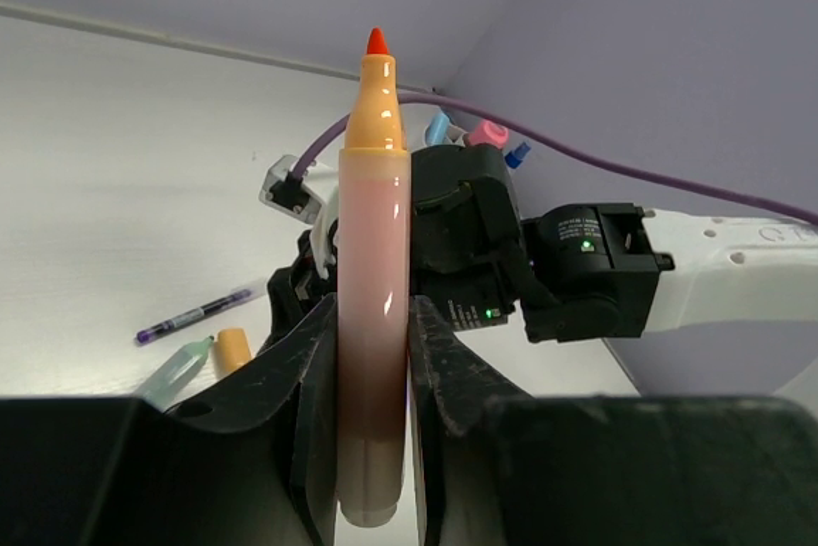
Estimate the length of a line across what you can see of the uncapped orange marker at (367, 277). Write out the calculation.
Actual size ≈ 1.5 cm
Edge pixels: (338, 277), (409, 277)
Size in pixels = 409 − 338 = 71 px
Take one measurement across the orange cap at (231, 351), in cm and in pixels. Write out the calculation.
Actual size ≈ 2.9 cm
Edge pixels: (215, 354), (250, 348)
Size in pixels = √((250 − 215)² + (354 − 348)²) = 36 px
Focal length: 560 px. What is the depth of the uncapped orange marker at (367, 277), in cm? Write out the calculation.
Depth = focal length × actual size ÷ size in pixels = 560 × 1.5 ÷ 71 = 11.8 cm
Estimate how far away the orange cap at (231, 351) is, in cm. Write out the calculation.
Depth = focal length × actual size ÷ size in pixels = 560 × 2.9 ÷ 36 = 45.1 cm
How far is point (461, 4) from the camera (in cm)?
95.4
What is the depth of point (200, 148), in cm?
61.6
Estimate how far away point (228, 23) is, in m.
0.781
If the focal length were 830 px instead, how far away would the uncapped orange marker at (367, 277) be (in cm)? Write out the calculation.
Depth = focal length × actual size ÷ size in pixels = 830 × 1.5 ÷ 71 = 17.5 cm
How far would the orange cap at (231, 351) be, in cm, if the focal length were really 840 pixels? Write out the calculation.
Depth = focal length × actual size ÷ size in pixels = 840 × 2.9 ÷ 36 = 67.7 cm
